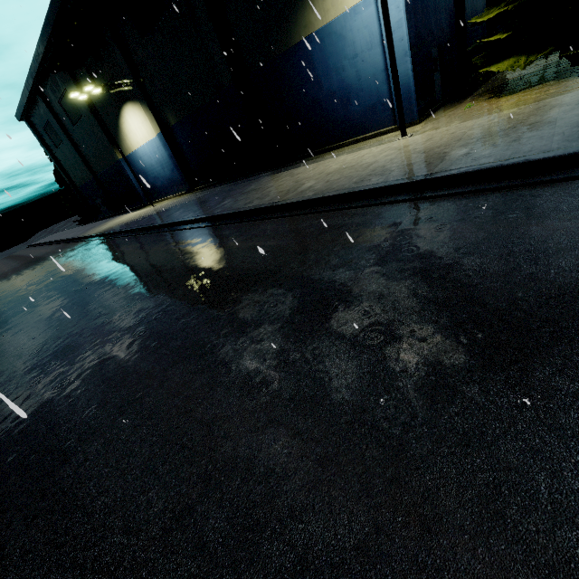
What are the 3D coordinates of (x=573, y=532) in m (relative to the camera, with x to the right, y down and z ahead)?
(1.40, 1.20, 1.43)

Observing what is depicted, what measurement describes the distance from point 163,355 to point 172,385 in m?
0.83

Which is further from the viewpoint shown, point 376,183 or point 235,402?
point 376,183

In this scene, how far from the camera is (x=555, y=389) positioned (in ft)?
6.56

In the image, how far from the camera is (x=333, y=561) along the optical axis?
5.43 ft

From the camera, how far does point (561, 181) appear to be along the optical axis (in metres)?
4.36

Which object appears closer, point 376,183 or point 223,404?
point 223,404

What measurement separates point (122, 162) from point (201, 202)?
71.2ft

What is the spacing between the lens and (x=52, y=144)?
40.3 meters

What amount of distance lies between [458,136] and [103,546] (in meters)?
10.4

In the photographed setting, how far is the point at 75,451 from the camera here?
10.4ft

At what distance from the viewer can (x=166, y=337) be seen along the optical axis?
15.3 feet

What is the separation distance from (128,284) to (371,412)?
25.9 ft

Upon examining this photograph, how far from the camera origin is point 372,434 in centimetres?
219

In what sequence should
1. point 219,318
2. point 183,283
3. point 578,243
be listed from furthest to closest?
point 183,283, point 219,318, point 578,243

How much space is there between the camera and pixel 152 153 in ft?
90.4

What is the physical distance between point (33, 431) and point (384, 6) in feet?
46.7

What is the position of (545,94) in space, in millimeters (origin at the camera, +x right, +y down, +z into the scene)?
(8049, -6140, 9117)

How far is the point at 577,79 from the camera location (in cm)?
931

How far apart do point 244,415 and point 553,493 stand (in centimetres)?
221

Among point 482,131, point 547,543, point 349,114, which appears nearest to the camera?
point 547,543

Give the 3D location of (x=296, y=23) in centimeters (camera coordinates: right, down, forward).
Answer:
(33, -1299, 1412)

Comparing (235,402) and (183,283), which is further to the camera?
(183,283)
